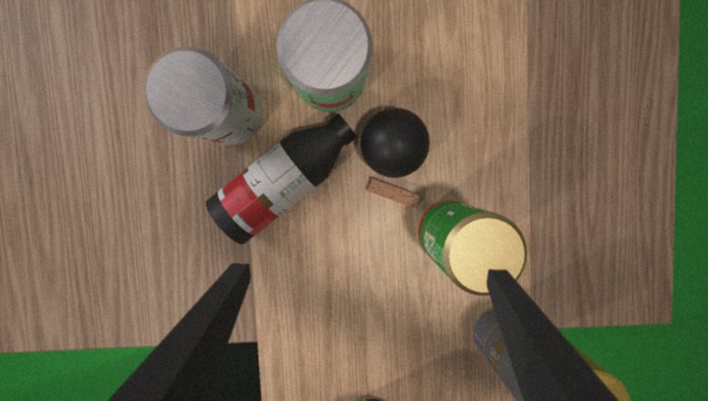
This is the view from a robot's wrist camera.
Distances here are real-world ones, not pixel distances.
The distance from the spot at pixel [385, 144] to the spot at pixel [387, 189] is 68 millimeters.
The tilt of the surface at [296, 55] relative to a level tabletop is 0 deg.
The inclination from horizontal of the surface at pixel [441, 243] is 89 deg.
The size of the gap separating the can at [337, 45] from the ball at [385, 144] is 24 millimeters.
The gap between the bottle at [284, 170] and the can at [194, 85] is 25 millimeters.
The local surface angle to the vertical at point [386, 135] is 68 deg.
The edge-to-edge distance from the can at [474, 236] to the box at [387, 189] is 11 millimeters.
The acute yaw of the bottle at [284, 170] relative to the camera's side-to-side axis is 38 deg.
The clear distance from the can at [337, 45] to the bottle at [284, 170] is 5 millimeters.
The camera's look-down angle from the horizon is 85 deg.
